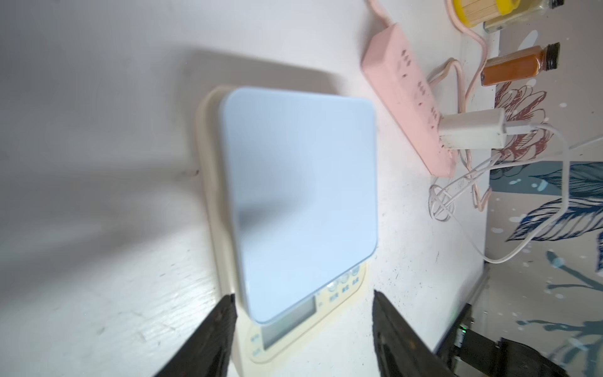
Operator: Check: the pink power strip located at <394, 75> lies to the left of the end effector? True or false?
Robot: False
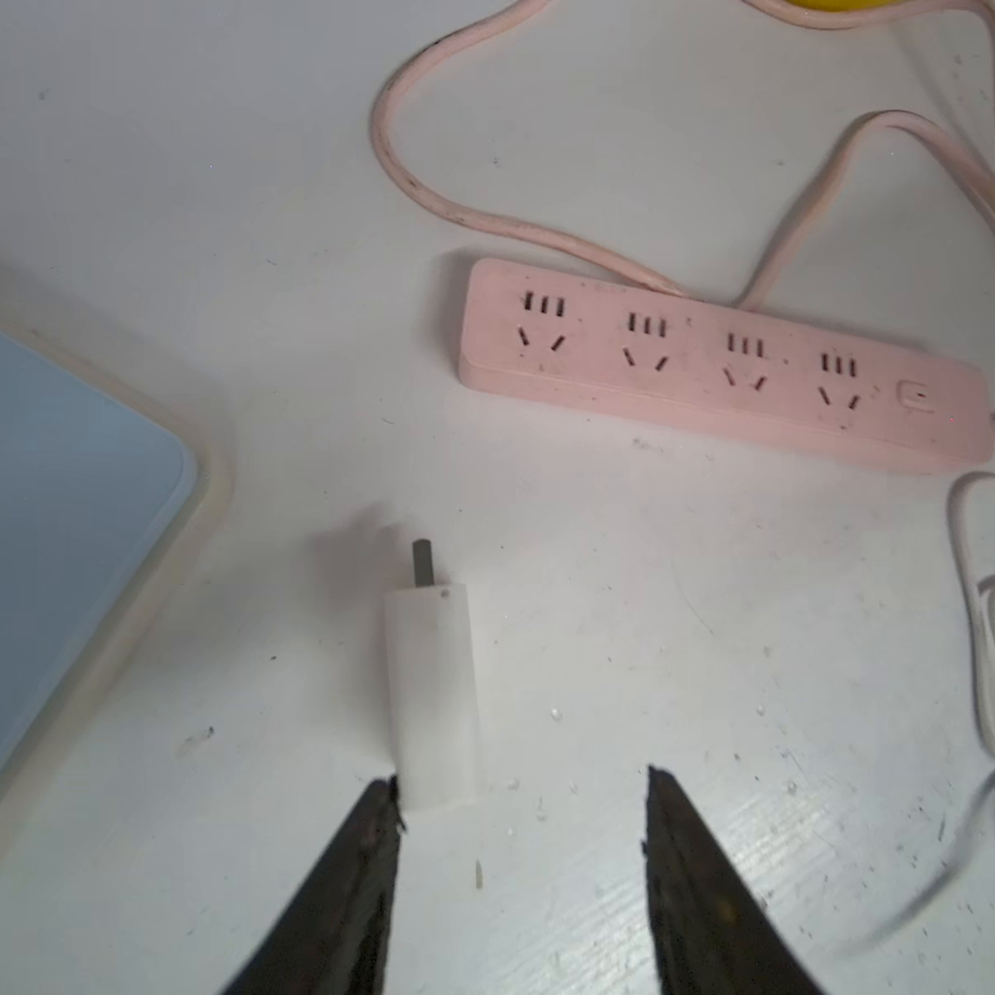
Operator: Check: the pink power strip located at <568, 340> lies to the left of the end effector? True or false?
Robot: False
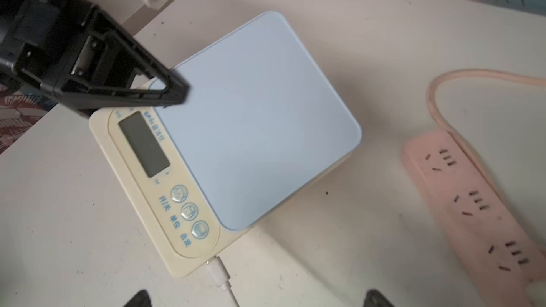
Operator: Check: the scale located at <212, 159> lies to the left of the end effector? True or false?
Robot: True
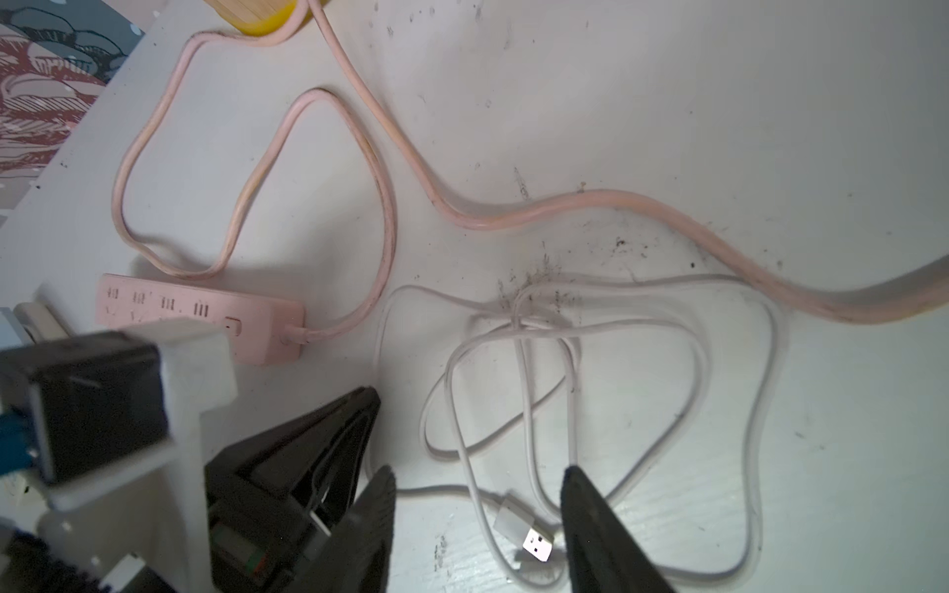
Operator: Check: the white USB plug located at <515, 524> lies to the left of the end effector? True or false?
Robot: False
